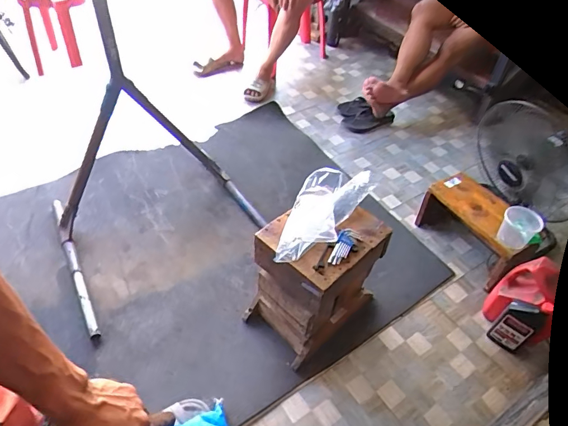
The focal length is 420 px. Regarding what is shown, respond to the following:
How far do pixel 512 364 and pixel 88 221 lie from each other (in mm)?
1667

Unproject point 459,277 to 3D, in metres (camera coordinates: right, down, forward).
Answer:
(0.672, 0.246, 1.629)

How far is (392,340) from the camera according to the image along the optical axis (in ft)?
4.717

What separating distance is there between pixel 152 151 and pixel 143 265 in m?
0.635

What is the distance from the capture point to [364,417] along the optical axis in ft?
4.156

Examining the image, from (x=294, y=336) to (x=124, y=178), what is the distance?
1.094 metres

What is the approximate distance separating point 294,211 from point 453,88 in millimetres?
1661

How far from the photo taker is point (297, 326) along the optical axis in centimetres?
126.5

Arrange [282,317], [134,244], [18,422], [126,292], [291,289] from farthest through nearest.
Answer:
[134,244]
[126,292]
[282,317]
[291,289]
[18,422]

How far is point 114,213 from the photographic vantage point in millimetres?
1805

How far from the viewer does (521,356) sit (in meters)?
1.399

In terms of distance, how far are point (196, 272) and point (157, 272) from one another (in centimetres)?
14.6

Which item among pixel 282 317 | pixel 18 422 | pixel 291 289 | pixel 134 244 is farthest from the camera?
pixel 134 244

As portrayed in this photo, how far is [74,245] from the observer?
161.4cm

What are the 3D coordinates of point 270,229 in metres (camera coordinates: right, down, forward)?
(-0.039, 0.047, 1.197)

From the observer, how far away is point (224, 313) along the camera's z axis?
1.444 meters

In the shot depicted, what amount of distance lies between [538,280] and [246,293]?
955 millimetres

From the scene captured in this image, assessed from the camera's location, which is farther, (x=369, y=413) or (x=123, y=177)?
(x=123, y=177)

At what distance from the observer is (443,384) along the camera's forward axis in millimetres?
1350

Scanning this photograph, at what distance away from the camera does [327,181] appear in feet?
3.968

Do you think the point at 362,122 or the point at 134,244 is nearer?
the point at 134,244

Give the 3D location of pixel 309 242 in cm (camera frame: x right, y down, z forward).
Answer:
(6.7, 7.7, 109.4)

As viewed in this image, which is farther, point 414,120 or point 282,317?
point 414,120
